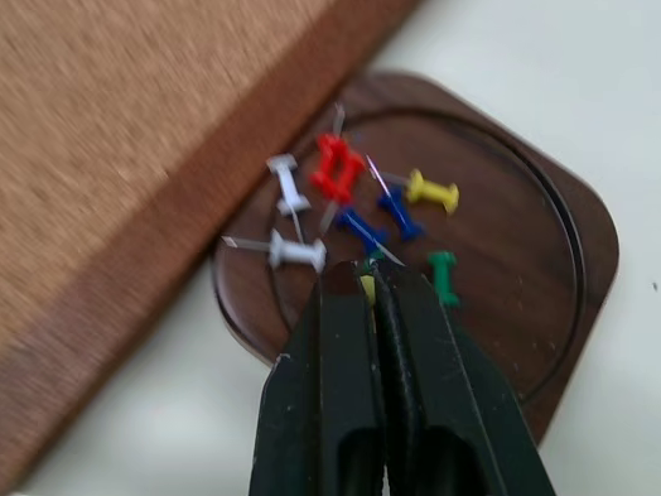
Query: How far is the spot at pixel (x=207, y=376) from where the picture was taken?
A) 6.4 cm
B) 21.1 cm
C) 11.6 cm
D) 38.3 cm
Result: C
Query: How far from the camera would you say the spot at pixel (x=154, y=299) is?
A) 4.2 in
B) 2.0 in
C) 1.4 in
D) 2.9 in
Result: A
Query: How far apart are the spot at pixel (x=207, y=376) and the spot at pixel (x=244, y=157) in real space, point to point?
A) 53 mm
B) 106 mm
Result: A
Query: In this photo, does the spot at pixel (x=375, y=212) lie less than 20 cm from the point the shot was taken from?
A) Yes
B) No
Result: A
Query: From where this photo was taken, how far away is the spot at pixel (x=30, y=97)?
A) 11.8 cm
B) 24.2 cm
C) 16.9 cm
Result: A
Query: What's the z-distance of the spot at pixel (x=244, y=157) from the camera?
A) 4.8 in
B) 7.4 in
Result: A
